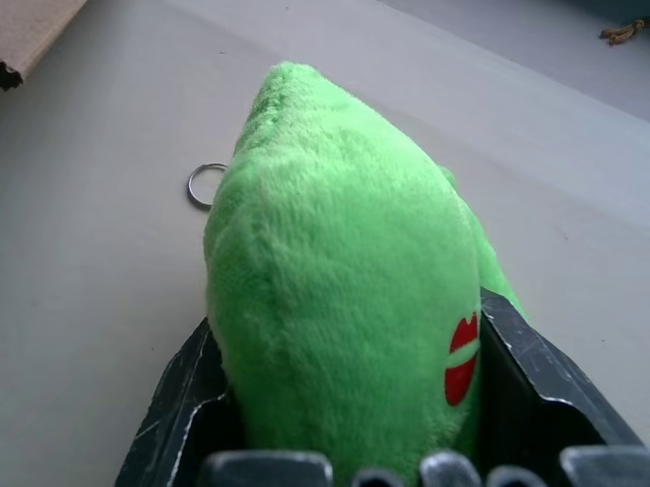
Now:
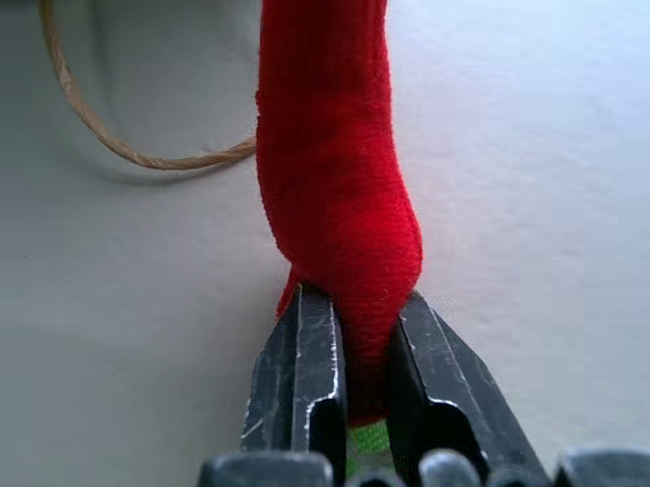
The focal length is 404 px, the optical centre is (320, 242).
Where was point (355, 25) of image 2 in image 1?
moved
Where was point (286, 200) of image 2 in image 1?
moved
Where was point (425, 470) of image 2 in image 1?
on the gripper
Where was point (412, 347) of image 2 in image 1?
on the gripper
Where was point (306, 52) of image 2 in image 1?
moved
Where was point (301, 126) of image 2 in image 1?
moved
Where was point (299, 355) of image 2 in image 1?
on the gripper
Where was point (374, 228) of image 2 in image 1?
moved
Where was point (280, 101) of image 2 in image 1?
moved
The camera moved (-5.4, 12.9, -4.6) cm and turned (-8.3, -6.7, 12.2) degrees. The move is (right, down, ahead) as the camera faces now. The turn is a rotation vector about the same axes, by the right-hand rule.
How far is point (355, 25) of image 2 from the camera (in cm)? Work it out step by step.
In image 1: it moved, so can't triangulate
Depth by eye ≈ 7.5 cm
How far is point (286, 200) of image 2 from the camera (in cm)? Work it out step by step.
In image 1: it moved, so can't triangulate
Depth by eye ≈ 8.2 cm
